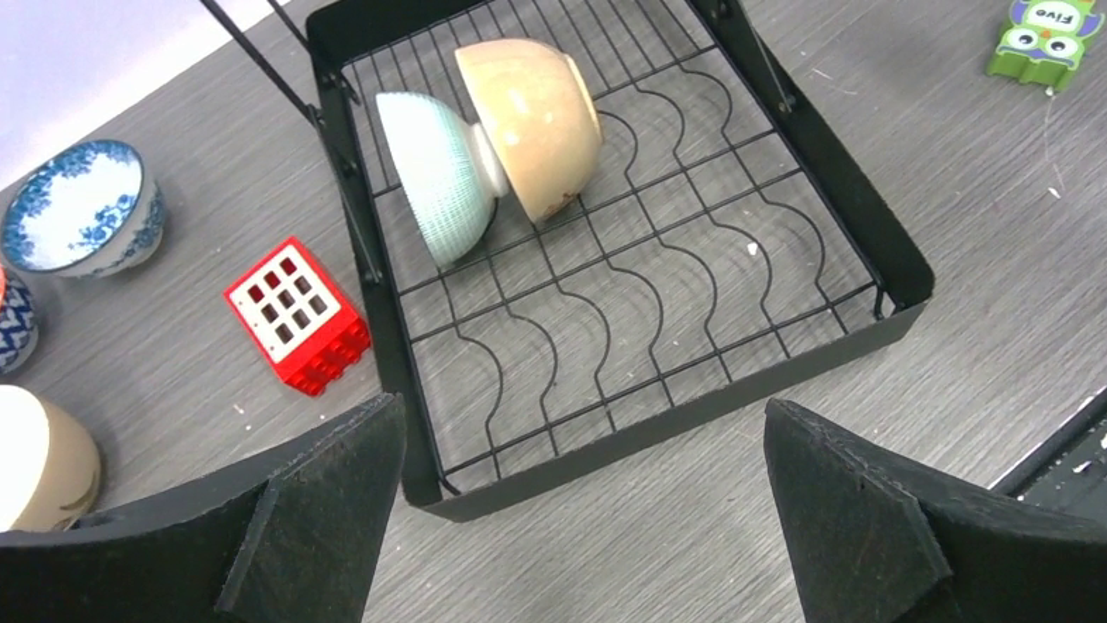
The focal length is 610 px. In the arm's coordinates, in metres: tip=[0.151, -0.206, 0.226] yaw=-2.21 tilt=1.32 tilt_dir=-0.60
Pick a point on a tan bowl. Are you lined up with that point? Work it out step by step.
Tan bowl: at (528, 92)
Going straight down, the gripper lands at: (648, 537)
Offset right in the image ≈ -0.047 m
Offset up in the image ≈ 0.221 m
Image right, in the arm's axes = (cos(yaw), sin(yaw)) = (cos(-2.21), sin(-2.21)) = (-0.597, -0.803)
Image up, in the arm's axes = (-sin(yaw), cos(yaw)) = (0.803, -0.597)
Move = offset right × image right + offset up × image up = -0.047 × (-0.597, -0.803) + 0.221 × (0.803, -0.597) = (0.206, -0.094) m
Goal = tip + move = (0.151, -0.206) + (0.206, -0.094) = (0.357, -0.300) m
Distance to move = √(0.206² + (-0.094)²) = 0.226 m
Lined up (within 0.02 m)? 0.226 ≥ 0.02, so no
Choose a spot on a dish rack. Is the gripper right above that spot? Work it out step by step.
Dish rack: at (727, 271)
Going straight down, the gripper lands at: (648, 537)
Offset right in the image ≈ 0.059 m
Offset up in the image ≈ 0.162 m
Image right, in the arm's axes = (cos(yaw), sin(yaw)) = (cos(-2.21), sin(-2.21)) = (-0.597, -0.803)
Image up, in the arm's axes = (-sin(yaw), cos(yaw)) = (0.803, -0.597)
Move = offset right × image right + offset up × image up = 0.059 × (-0.597, -0.803) + 0.162 × (0.803, -0.597) = (0.095, -0.144) m
Goal = tip + move = (0.151, -0.206) + (0.095, -0.144) = (0.246, -0.350) m
Distance to move = √(0.095² + (-0.144)²) = 0.173 m
Lined up (within 0.02 m)? 0.173 ≥ 0.02, so no
